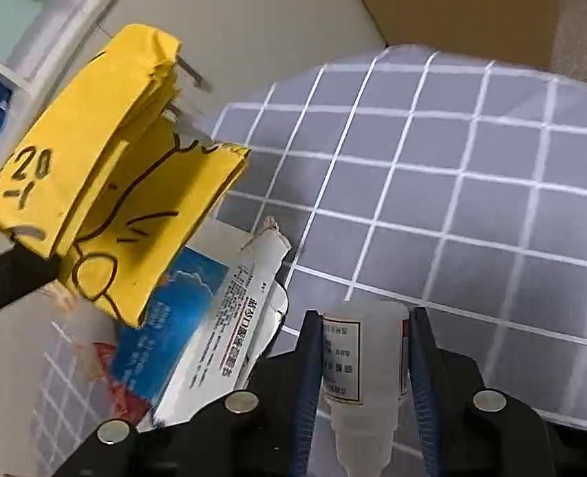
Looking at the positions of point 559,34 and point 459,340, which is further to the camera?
point 559,34

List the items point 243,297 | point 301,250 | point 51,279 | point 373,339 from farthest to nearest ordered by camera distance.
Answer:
1. point 301,250
2. point 243,297
3. point 51,279
4. point 373,339

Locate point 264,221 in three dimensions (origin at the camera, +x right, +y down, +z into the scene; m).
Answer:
(-0.017, -0.010, 0.256)

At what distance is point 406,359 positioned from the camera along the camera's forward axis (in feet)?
0.372

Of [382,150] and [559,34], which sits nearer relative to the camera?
[382,150]

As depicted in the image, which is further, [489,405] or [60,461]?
[60,461]

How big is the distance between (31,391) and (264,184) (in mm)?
578

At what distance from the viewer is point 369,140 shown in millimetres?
234

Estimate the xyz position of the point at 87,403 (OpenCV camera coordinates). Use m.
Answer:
(-0.174, 0.135, 0.302)

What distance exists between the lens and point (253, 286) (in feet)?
0.689

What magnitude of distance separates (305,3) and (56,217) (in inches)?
34.22

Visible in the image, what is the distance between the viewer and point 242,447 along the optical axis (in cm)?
7.4

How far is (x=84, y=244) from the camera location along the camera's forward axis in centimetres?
15.6

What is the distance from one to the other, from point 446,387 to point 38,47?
732 millimetres

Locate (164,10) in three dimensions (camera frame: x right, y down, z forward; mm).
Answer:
(-223, -357, 592)

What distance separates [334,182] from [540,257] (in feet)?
0.392

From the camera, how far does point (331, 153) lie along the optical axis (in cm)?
24.6

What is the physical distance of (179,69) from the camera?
0.651 meters

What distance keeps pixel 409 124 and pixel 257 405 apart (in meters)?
0.186

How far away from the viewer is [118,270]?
0.490 ft

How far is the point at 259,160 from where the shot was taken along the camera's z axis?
27.7 cm

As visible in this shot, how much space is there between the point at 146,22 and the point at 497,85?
571 millimetres

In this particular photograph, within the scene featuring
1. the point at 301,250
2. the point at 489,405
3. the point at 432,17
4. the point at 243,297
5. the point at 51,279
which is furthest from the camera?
the point at 432,17
